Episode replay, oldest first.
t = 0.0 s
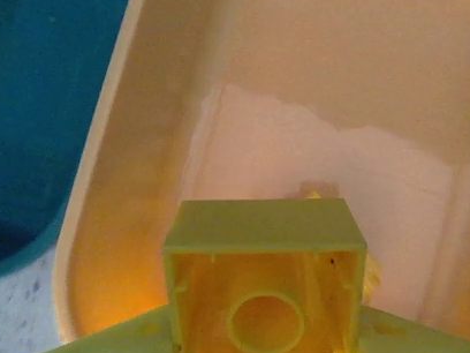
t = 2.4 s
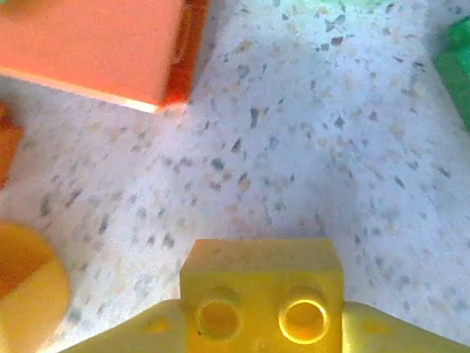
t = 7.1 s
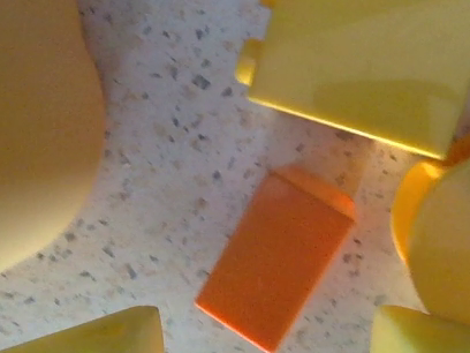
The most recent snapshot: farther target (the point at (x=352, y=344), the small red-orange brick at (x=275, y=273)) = The point at (x=352, y=344)
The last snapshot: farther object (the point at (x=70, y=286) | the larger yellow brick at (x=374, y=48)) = The point at (x=70, y=286)
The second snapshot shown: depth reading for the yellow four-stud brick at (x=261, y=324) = 8.5 centimeters
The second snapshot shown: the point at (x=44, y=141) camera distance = 11.9 centimeters
